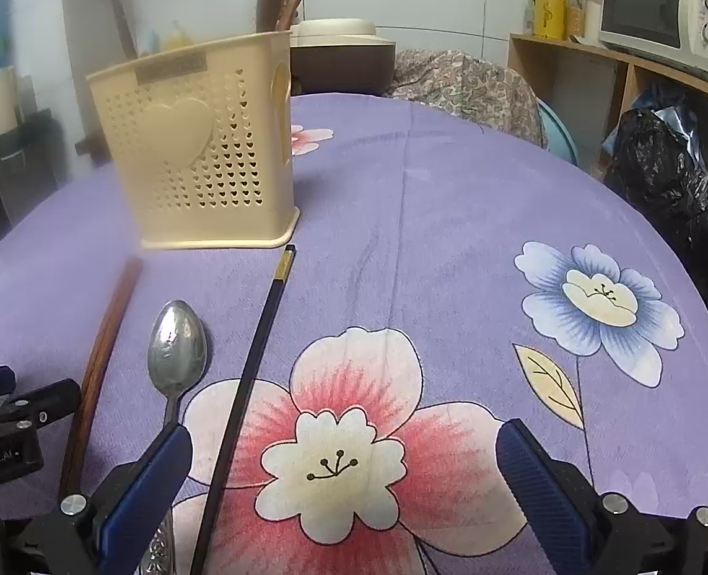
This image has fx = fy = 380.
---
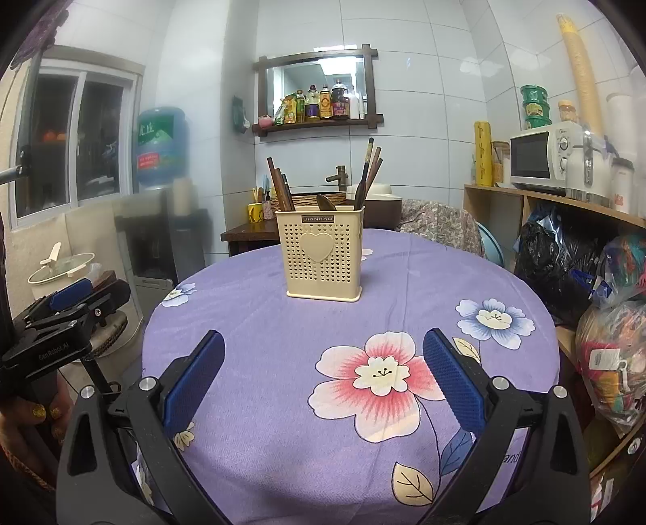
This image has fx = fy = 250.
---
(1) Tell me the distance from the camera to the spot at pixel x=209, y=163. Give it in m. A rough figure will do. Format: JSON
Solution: {"answer_m": 1.08}
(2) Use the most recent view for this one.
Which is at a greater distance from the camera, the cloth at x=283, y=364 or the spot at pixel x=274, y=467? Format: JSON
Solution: {"answer": "cloth at x=283, y=364"}
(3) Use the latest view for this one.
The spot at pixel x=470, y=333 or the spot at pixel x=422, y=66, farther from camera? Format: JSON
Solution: {"answer": "spot at pixel x=422, y=66"}
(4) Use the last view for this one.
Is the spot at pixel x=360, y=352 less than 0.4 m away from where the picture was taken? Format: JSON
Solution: {"answer": true}
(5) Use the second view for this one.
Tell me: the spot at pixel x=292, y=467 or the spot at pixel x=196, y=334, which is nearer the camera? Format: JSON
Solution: {"answer": "spot at pixel x=292, y=467"}
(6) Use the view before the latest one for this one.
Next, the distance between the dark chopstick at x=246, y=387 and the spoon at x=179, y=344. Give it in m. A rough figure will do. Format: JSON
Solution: {"answer_m": 0.04}
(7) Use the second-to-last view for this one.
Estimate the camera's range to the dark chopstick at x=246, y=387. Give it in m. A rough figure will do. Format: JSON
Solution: {"answer_m": 0.18}
